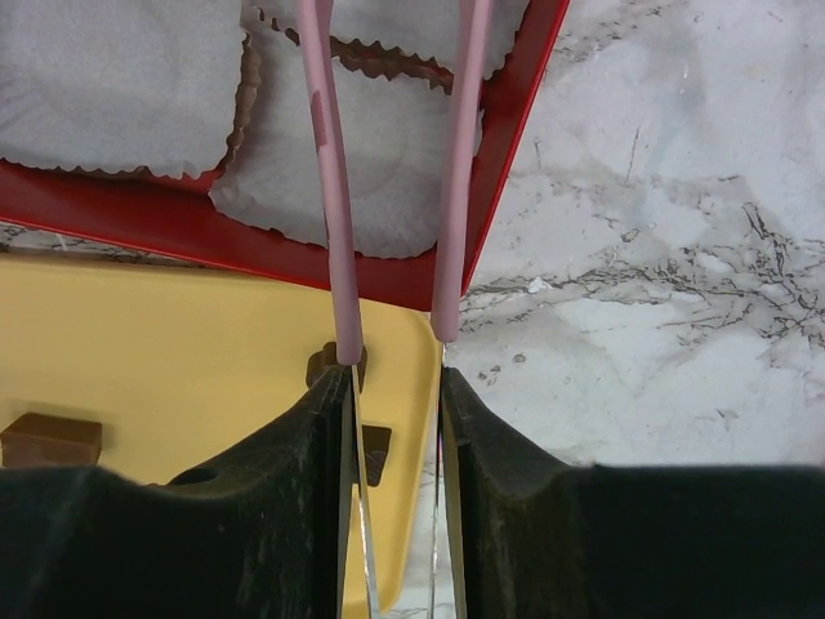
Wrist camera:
### Would the yellow tray at (178,357) need to travel left to come in line with the gripper, which stays still?
no

### Would moving right or moving left take the gripper away from the red box at (168,218)?
right

### which way must the chocolate at (39,439) travel sideways to end up centred in the photo?
right

### Would going 2.6 cm forward take the gripper's fingertips beyond the yellow tray at (178,357)?
no

